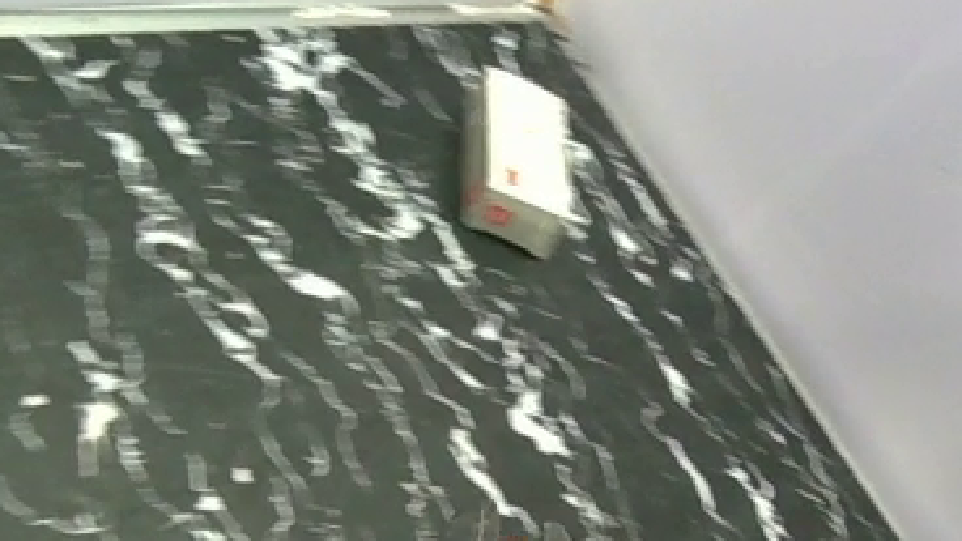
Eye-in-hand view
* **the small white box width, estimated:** 0.062 m
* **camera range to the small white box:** 0.604 m
